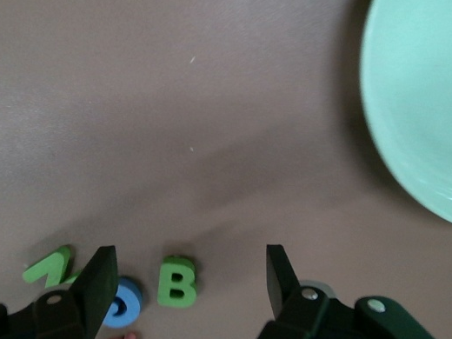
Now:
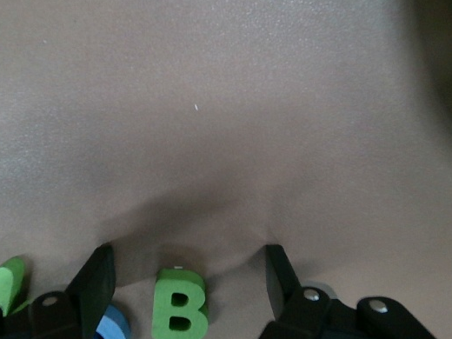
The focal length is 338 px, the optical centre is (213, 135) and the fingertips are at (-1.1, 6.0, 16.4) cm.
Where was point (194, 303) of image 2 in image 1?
[187, 280]
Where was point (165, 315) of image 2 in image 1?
[167, 288]
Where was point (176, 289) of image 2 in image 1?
[174, 270]
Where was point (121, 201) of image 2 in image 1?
[135, 203]
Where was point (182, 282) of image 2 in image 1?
[178, 266]
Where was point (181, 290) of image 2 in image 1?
[178, 271]
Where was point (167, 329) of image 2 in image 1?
[168, 297]
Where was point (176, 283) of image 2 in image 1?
[175, 266]
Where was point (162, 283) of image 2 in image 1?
[164, 266]
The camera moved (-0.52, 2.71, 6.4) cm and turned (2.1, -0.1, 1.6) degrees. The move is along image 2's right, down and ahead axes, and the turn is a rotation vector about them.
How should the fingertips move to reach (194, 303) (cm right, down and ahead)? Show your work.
In image 1: (187, 280)
Lens distortion: small
Without the rotation = (187, 280) rotated by (-2.1, 0.1, -1.6) degrees = (191, 296)
Disparity in y = 296 - 303 = -7 px, too small to triangulate
Depth by eye ≈ 14.6 cm
Right of the camera = (x - centre x) * depth / focal length = (194 - 213) * 14.6 / 338 = -0.8 cm
Down from the camera = (y - centre y) * depth / focal length = (303 - 135) * 14.6 / 338 = 7.3 cm
From the fingertips = (right, down, depth) - fingertips = (-0.8, 7.3, 14.6) - (-1.1, 6.0, 16.4) = (0.3, 1.3, -1.8) cm
Between the fingers? maybe
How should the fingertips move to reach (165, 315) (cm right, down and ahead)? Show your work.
In image 1: (167, 288)
Lens distortion: small
Without the rotation = (167, 288) rotated by (-2.1, 0.1, -1.6) degrees = (171, 304)
Disparity in y = 304 - 315 = -11 px
Pixels from centre = 304 - 135 = 169 px
Depth = (focal length * move down - pixels from centre * move ahead) / disparity = (338 * 2.71 - 169 * 6.4) / (-11) = (915.98 - 1081.6) / (-11) = -165.62 / (-11) = 15.1 cm
Right of the camera = (x - centre x) * depth / focal length = (165 - 213) * 15.1 / 338 = -2.1 cm
Down from the camera = (y - centre y) * depth / focal length = (315 - 135) * 15.1 / 338 = 8.0 cm
From the fingertips = (right, down, depth) - fingertips = (-2.1, 8.0, 15.1) - (-1.1, 6.0, 16.4) = (-1.0, 2.0, -1.3) cm
Between the fingers? no
